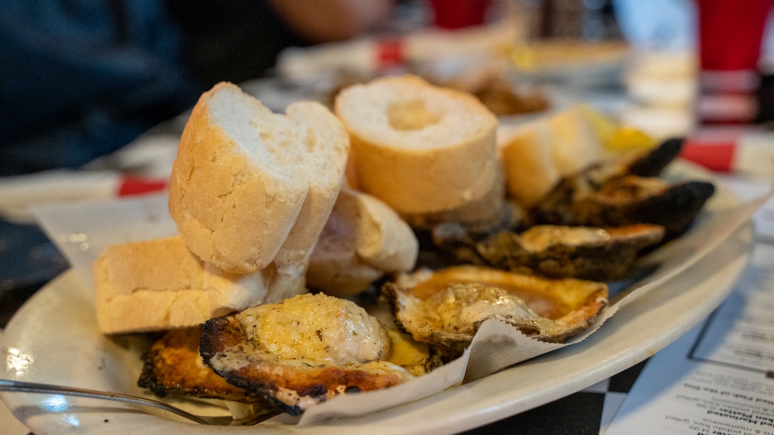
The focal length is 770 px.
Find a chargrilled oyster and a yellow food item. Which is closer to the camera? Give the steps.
Chargrilled oyster: at (554, 248), depth ≈ 31.1 cm
Yellow food item: at (628, 140), depth ≈ 43.0 cm
Depths: 31.1 < 43.0
Answer: chargrilled oyster
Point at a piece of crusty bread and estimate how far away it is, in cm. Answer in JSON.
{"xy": [174, 288], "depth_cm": 28.7}
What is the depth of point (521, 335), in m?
0.254
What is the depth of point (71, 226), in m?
0.358
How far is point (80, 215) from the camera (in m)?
0.364
